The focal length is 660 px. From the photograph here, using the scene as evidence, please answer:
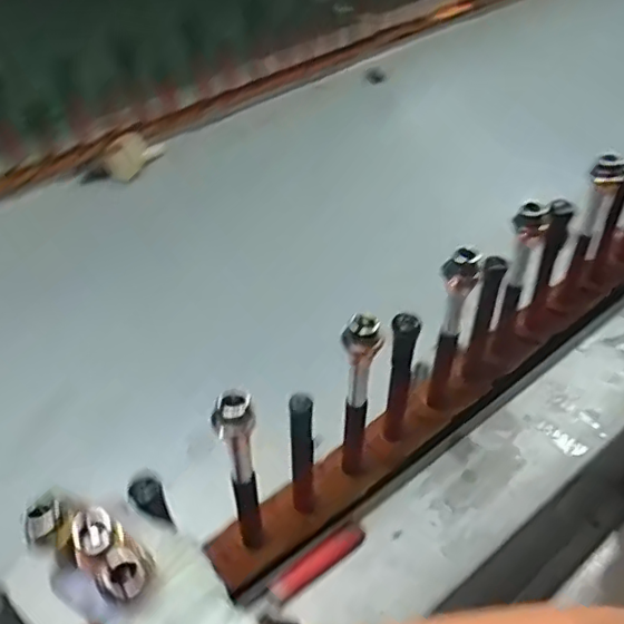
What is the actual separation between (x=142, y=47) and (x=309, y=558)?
834 millimetres

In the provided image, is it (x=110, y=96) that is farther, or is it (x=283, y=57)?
(x=283, y=57)

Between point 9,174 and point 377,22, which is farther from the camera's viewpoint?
point 377,22

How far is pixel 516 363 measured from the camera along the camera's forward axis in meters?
0.66

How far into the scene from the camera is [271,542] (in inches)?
21.13

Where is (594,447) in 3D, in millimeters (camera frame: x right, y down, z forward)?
(261, 125, 606)

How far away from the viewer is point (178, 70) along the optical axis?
1.10 meters

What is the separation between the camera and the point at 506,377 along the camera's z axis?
65.3 centimetres

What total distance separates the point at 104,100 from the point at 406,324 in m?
0.72

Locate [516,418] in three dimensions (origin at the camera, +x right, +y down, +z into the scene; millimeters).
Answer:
(200, 104, 640)

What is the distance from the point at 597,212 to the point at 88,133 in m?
0.73

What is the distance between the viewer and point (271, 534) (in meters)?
0.54

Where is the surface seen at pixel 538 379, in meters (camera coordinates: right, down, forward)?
(0.229, 0.068, 0.662)

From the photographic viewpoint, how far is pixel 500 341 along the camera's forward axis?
64.9cm

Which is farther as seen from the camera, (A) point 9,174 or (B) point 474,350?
(A) point 9,174

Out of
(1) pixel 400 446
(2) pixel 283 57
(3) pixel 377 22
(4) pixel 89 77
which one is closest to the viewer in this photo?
(1) pixel 400 446

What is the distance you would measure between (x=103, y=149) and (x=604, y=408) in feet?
2.61

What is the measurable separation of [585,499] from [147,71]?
886 mm

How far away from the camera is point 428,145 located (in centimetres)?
154.0

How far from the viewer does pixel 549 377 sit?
665mm

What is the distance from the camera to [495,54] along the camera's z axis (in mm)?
1116

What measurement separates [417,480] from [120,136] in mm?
704

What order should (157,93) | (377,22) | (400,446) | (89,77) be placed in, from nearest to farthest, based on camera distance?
(400,446) → (89,77) → (157,93) → (377,22)
